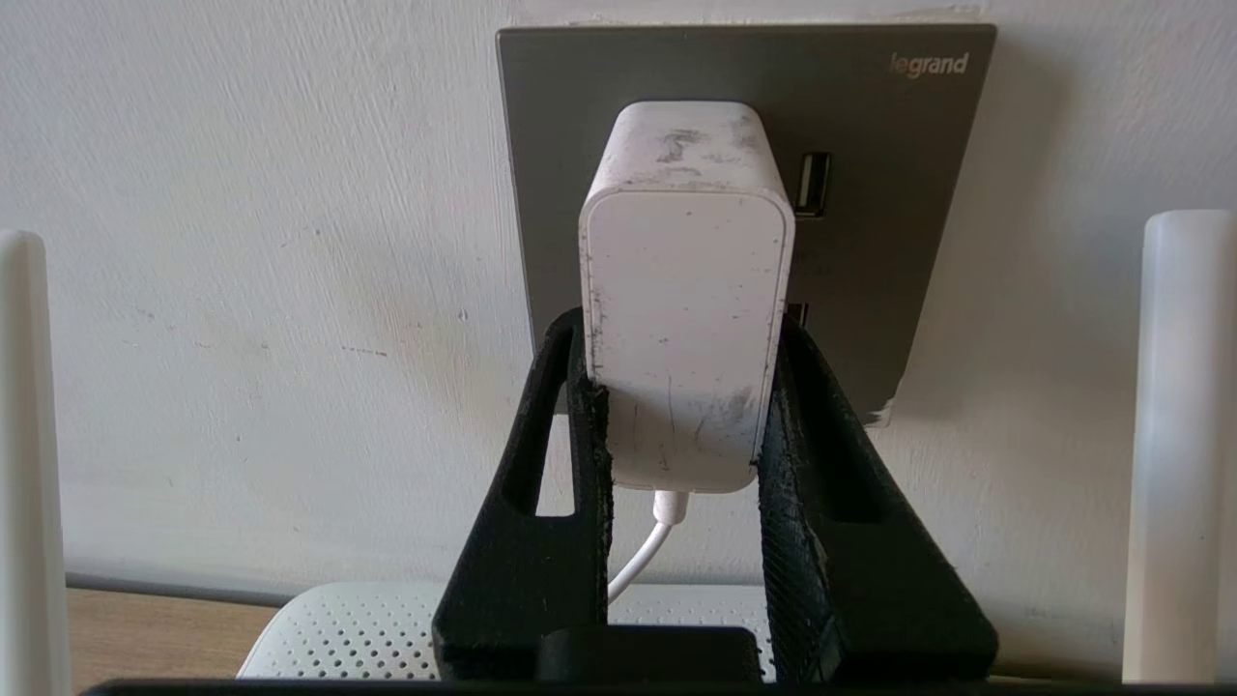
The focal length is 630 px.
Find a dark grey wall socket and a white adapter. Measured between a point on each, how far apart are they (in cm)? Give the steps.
Dark grey wall socket: at (900, 193), depth ≈ 12.9 cm
White adapter: at (686, 279), depth ≈ 9.7 cm
Offset across the image ≈ 5.2 cm
Depth offset = 12.9 − 9.7 = 3.2 cm
Distance = √(offset across the image² + depth offset²) = √(5.2² + 3.2²) = 6.1 cm
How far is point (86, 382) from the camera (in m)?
0.205
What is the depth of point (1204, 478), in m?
0.120
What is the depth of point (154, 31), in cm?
14.1
